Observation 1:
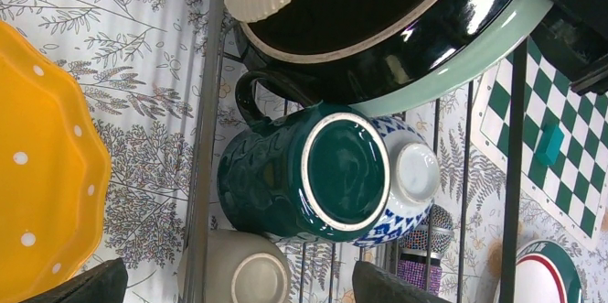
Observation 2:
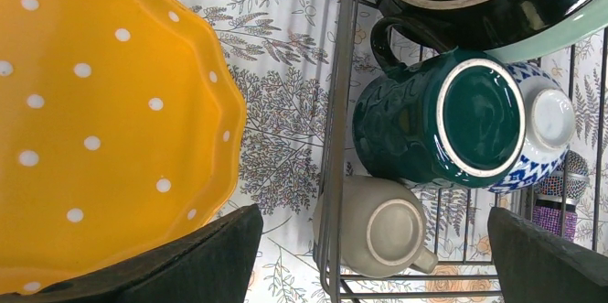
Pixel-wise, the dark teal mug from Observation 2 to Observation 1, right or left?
left
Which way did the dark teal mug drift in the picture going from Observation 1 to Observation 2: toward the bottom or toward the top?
toward the top
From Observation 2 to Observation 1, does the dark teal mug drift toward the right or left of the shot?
left
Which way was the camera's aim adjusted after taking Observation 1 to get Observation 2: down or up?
down
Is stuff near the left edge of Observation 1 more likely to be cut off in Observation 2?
no
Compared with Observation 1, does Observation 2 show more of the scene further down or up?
down
